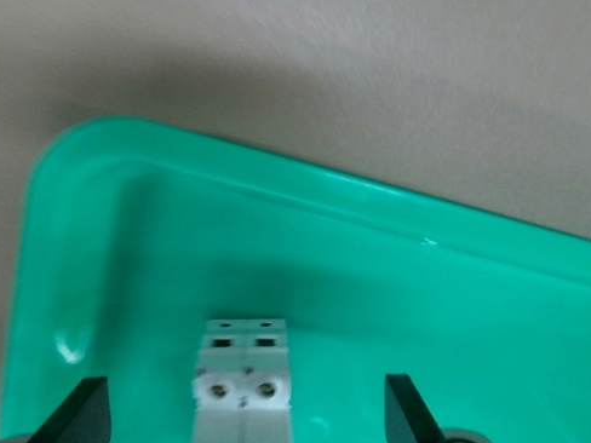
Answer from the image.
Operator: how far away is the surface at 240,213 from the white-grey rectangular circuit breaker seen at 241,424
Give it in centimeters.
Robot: approx 7.9 centimeters
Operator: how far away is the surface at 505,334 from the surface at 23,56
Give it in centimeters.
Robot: approx 23.1 centimeters
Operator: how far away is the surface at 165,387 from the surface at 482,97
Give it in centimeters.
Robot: approx 18.5 centimeters
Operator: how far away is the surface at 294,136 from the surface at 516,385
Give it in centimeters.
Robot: approx 15.9 centimeters
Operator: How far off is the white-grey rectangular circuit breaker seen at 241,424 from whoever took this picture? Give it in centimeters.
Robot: The camera is 16.1 centimeters from the white-grey rectangular circuit breaker seen at 241,424.
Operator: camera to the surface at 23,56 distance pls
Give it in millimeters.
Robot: Its depth is about 167 millimeters.
